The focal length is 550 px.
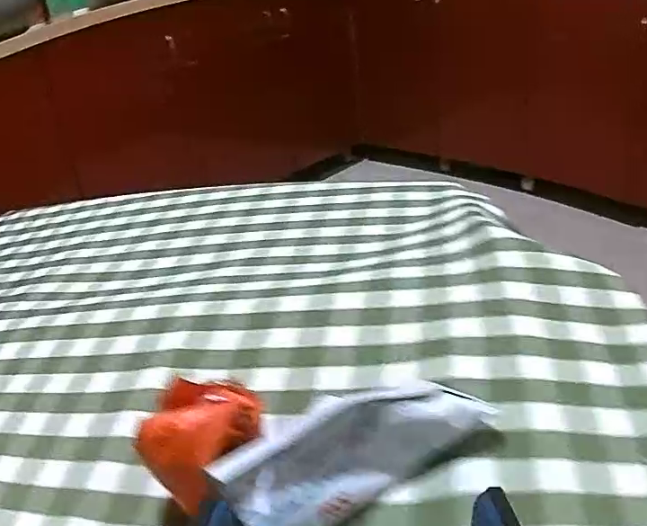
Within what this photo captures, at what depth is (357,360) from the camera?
0.786 ft

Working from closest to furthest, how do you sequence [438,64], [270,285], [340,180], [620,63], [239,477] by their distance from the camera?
[239,477] → [270,285] → [620,63] → [438,64] → [340,180]

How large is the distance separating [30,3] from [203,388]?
1371 millimetres

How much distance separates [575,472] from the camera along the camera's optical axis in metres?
0.165

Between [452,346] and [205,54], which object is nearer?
[452,346]

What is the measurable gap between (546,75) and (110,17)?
1.214 meters

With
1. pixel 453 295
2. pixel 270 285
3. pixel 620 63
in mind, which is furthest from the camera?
pixel 620 63

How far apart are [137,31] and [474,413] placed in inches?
55.72

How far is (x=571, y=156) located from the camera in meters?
1.574

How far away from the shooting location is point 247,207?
1.472 feet

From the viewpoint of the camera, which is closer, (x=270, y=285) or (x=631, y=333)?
(x=631, y=333)

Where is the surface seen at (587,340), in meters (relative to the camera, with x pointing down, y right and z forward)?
(0.031, 0.119, 0.228)

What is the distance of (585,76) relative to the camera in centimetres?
142.1

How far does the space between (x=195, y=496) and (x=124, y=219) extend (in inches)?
14.06

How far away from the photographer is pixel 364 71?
6.325 feet

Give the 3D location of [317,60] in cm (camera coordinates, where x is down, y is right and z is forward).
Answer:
(-69.5, -2.5, 180.0)

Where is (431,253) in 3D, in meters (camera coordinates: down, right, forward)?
(-0.007, 0.063, 0.321)

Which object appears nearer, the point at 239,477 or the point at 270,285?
the point at 239,477

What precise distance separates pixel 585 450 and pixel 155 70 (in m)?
1.444

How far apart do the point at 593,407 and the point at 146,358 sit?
8.15 inches

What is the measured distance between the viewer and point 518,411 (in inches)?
7.60

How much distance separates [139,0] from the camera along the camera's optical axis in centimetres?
127.2

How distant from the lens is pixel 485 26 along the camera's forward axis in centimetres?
155.6
